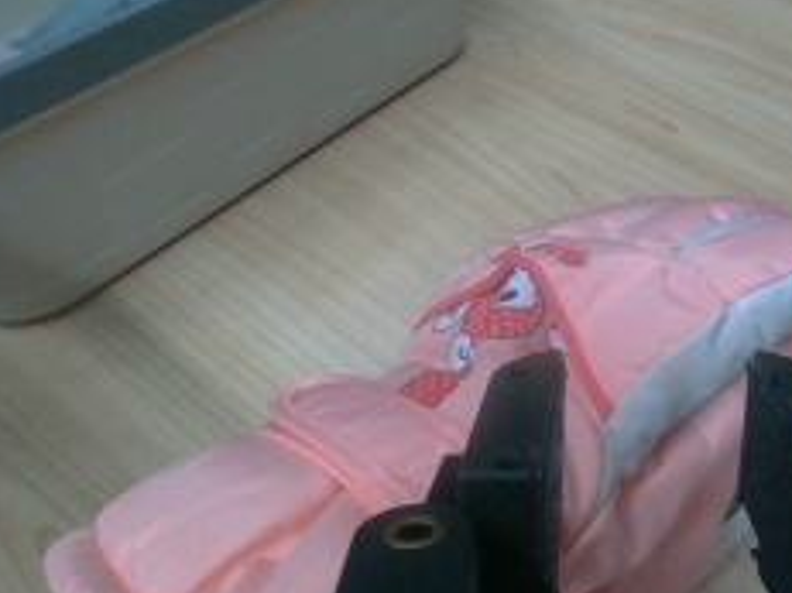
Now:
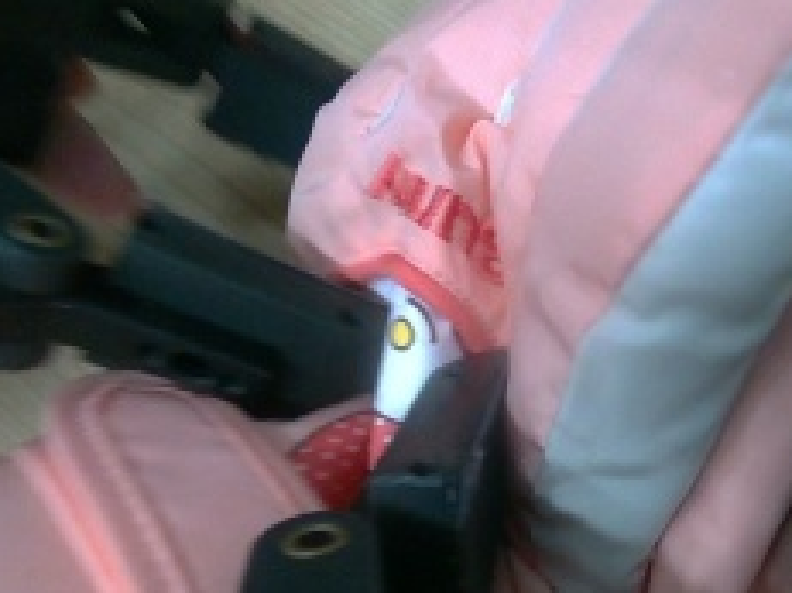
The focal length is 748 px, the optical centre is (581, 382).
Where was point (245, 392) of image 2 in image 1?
moved
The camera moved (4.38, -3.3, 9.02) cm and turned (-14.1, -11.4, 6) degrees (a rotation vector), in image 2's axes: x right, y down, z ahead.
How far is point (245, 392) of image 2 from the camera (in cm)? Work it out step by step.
In image 1: it moved, so can't triangulate
Depth: about 8.8 cm
